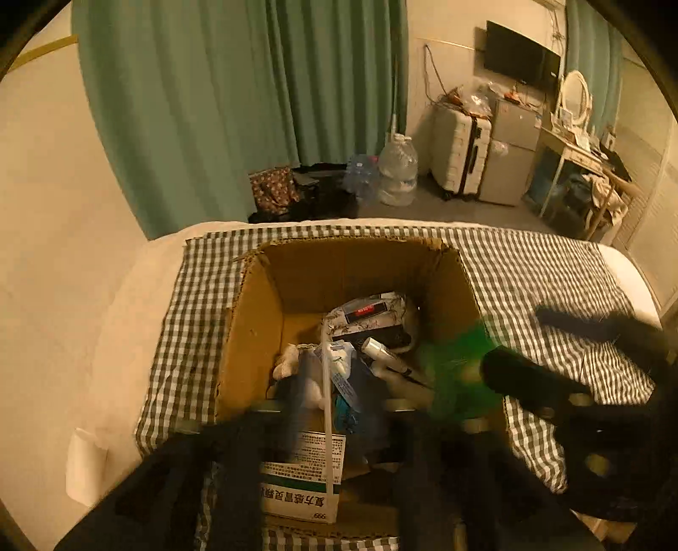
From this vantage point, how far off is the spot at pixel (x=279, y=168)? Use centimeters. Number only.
153.4
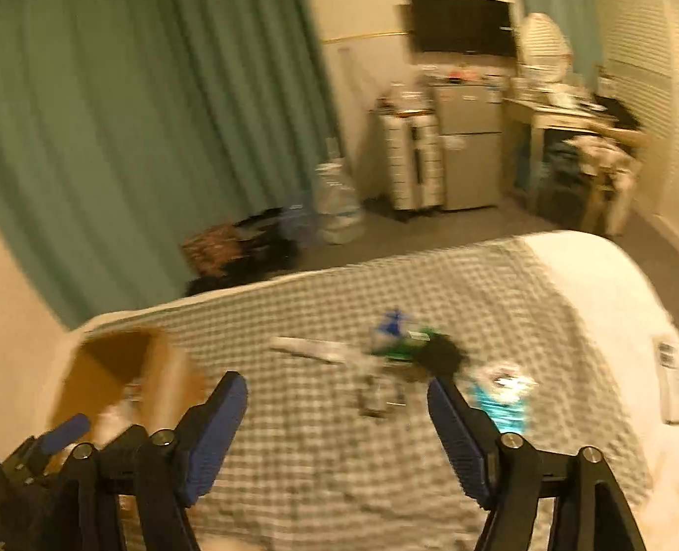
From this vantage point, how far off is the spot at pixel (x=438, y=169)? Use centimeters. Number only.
160.2
